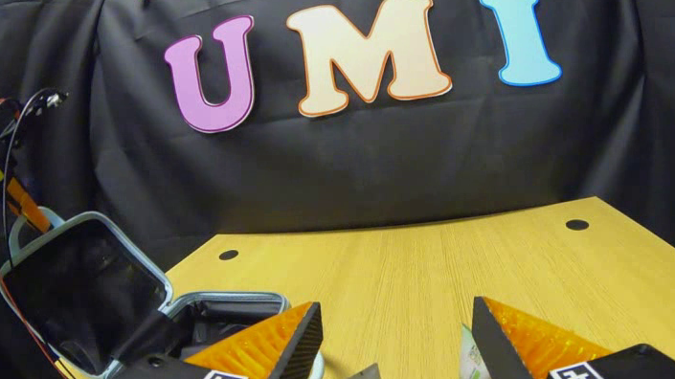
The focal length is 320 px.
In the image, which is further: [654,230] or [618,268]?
[654,230]

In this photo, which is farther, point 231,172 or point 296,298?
point 231,172

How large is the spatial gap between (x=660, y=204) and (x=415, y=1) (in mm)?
951

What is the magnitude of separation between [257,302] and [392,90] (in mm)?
558

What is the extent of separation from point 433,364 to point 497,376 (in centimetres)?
29.1

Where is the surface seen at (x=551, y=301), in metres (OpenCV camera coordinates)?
(0.309, 0.202, 0.352)

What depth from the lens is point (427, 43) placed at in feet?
2.00

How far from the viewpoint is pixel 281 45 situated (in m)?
0.67

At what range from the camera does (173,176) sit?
821 millimetres

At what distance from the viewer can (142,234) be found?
897 mm

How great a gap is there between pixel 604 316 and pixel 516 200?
0.45m

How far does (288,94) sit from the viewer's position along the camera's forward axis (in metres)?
0.70

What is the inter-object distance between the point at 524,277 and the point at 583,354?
0.44m

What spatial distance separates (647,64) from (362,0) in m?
0.83

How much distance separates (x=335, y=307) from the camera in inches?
19.20

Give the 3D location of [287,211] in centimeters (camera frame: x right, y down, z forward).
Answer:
(-13.0, 6.4, 79.3)

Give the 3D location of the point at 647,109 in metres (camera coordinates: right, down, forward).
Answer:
(0.847, -0.245, 0.496)

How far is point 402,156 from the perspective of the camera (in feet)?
2.28

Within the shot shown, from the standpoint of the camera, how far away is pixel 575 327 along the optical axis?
0.926 feet

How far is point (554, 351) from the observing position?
0.08 meters
